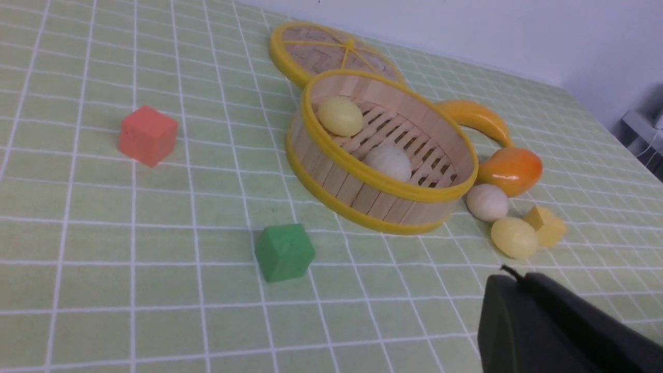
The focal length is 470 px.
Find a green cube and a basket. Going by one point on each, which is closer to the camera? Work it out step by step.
Green cube: at (284, 246), depth ~ 37.8 cm
Basket: at (399, 207), depth ~ 46.8 cm
Compare the depths: 37.8 < 46.8
Answer: green cube
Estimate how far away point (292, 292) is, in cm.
39.2
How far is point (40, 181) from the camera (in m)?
0.374
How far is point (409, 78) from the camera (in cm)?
83.1
